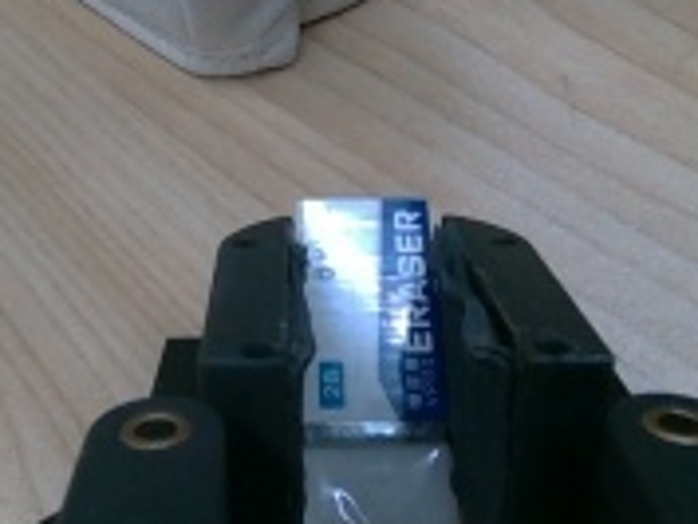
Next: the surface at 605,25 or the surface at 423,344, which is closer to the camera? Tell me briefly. It's the surface at 423,344.
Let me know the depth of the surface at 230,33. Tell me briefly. Somewhere near 13.1 centimetres.
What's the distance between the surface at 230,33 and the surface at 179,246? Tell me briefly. Just about 3.5 centimetres.
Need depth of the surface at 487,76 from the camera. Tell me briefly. That's 13.8 centimetres.
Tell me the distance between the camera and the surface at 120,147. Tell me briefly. The camera is 13.1 centimetres from the surface at 120,147.
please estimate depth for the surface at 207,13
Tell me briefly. That's 12.5 centimetres.
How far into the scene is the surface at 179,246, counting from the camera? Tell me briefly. Depth: 12.3 centimetres.
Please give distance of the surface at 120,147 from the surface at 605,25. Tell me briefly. Looks like 8.2 centimetres.
